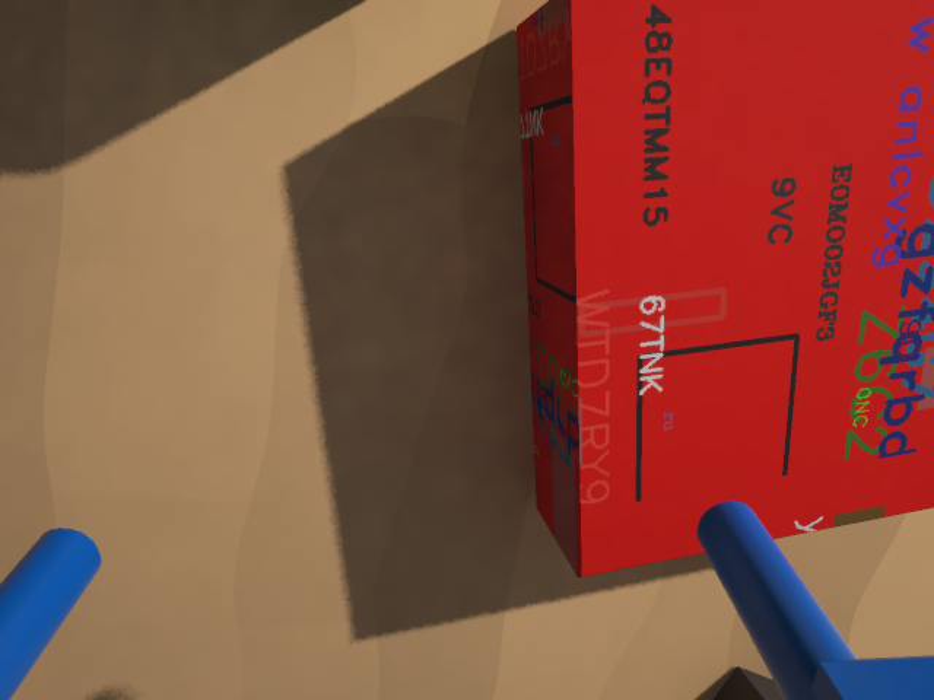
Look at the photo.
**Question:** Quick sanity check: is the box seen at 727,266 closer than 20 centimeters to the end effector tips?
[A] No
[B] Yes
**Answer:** [B]

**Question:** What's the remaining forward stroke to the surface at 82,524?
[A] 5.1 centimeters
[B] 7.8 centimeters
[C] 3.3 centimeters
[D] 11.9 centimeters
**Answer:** [A]

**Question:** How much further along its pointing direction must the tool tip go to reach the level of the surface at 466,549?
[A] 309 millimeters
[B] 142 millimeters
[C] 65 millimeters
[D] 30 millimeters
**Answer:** [C]

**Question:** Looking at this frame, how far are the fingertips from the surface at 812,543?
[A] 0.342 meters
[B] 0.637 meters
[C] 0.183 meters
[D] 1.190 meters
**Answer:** [C]

